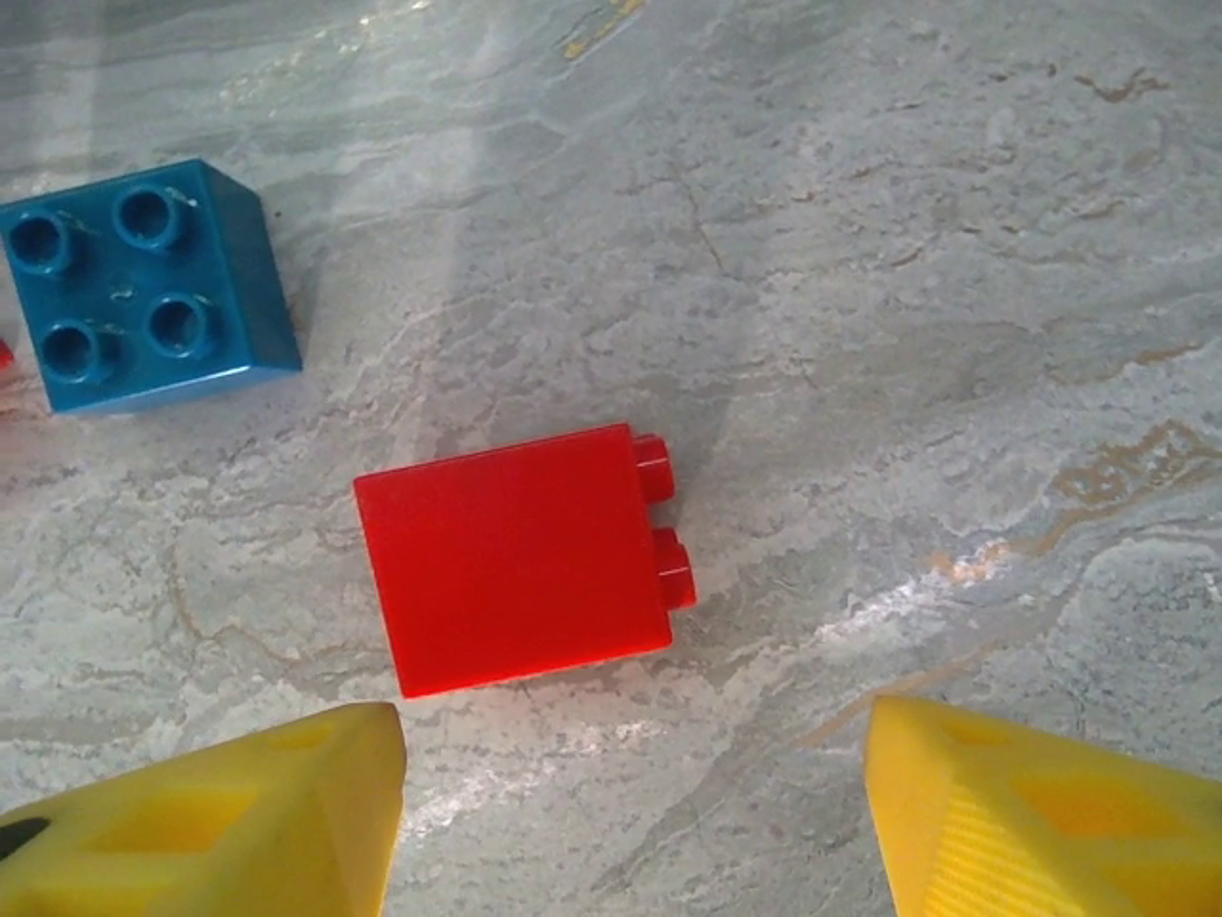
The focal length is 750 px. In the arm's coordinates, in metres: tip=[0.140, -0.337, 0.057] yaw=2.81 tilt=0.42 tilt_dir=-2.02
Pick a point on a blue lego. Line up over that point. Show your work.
Blue lego: pixel (144, 287)
Going straight down, the gripper lands at: (618, 649)
Gap right in the picture ~ -0.071 m
Gap up in the picture ~ 0.060 m
Picture right, in the arm's axes = (cos(yaw), sin(yaw)) = (cos(2.81), sin(2.81)) = (-0.946, 0.326)
Picture up, in the arm's axes = (-sin(yaw), cos(yaw)) = (-0.326, -0.946)
Move = gap right * picture right + gap up * picture up = -0.071 * (-0.946, 0.326) + 0.060 * (-0.326, -0.946) = (0.048, -0.080) m
Target = tip + move = (0.140, -0.337) + (0.048, -0.080) = (0.188, -0.417) m
Distance to move = sqrt(0.048**2 + (-0.080)**2) = 0.093 m
Already lined up (within 0.02 m)? 0.093 >= 0.02, so no
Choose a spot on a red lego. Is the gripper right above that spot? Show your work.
Red lego: pixel (510, 558)
Going straight down, the gripper lands at: (618, 649)
Gap right in the picture ~ -0.017 m
Gap up in the picture ~ 0.021 m
Picture right, in the arm's axes = (cos(yaw), sin(yaw)) = (cos(2.81), sin(2.81)) = (-0.946, 0.326)
Picture up, in the arm's axes = (-sin(yaw), cos(yaw)) = (-0.326, -0.946)
Move = gap right * picture right + gap up * picture up = -0.017 * (-0.946, 0.326) + 0.021 * (-0.326, -0.946) = (0.009, -0.025) m
Target = tip + move = (0.140, -0.337) + (0.009, -0.025) = (0.149, -0.362) m
Distance to move = sqrt(0.009**2 + (-0.025)**2) = 0.027 m
Lined up (within 0.02 m)? 0.027 >= 0.02, so no
